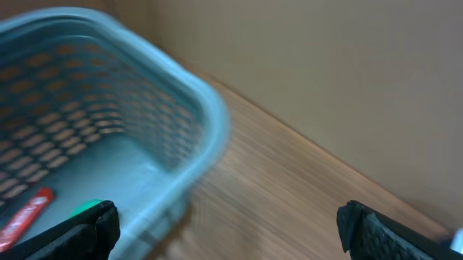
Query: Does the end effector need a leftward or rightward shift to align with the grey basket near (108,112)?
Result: left
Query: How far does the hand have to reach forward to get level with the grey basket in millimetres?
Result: 327
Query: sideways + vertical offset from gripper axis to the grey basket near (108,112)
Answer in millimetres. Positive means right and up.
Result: -226, -86
